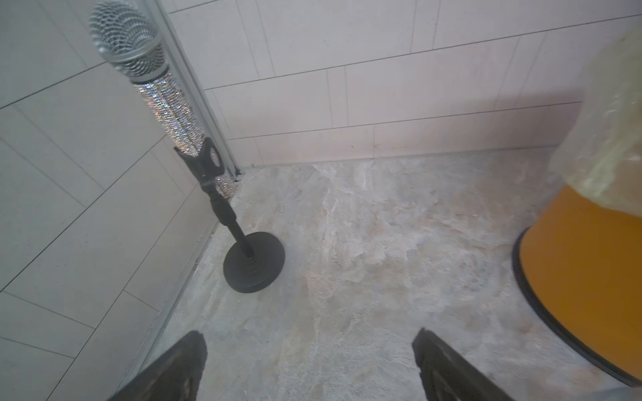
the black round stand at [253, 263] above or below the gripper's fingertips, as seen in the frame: above
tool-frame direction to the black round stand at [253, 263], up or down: down
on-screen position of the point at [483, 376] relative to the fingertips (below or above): below
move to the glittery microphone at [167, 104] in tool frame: 14 cm left, 8 cm up, 18 cm forward
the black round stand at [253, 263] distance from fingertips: 31 cm
